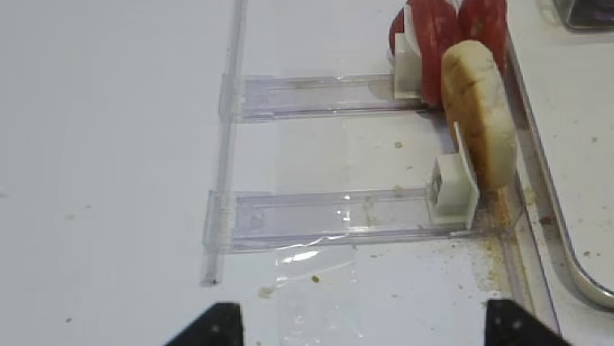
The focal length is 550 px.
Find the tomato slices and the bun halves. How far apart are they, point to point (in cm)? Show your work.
Tomato slices: pixel (443, 26), depth ≈ 33.8 cm
Bun halves: pixel (482, 126), depth ≈ 26.9 cm
Offset across the image ≈ 7.2 cm
Depth offset = 33.8 − 26.9 = 6.9 cm
Distance = √(offset across the image² + depth offset²) = √(7.2² + 6.9²) = 10.0 cm
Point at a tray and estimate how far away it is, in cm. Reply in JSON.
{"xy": [584, 284], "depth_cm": 29.2}
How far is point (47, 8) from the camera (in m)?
0.45
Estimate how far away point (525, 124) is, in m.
0.36
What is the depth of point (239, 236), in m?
0.32
